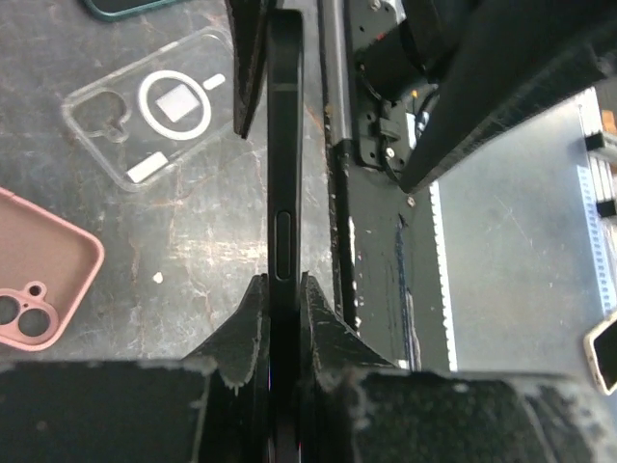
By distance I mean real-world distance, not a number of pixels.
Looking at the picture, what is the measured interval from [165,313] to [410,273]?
24.0cm

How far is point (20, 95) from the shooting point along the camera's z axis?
257 millimetres

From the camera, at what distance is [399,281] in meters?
0.408

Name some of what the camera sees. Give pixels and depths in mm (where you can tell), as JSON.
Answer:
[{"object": "black phone", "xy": [282, 145], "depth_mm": 90}, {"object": "clear case", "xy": [167, 107]}]

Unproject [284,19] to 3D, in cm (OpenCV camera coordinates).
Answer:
(-0.5, -4.4, 8.6)

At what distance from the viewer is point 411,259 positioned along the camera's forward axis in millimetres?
420

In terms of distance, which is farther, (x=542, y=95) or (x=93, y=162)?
(x=93, y=162)

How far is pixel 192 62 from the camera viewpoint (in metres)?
0.330

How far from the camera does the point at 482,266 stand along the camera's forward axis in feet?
1.583

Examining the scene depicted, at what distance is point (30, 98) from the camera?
260 millimetres

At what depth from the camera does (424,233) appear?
1.436 feet

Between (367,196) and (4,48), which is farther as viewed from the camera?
(367,196)

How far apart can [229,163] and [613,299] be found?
63.6cm

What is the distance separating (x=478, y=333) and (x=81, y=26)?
462 mm

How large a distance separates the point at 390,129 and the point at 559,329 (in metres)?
0.355

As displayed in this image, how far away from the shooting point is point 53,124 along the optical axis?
0.265 m

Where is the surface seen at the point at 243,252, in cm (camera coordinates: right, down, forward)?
(-5.1, 1.6, 32.3)

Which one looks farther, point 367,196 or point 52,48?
point 367,196
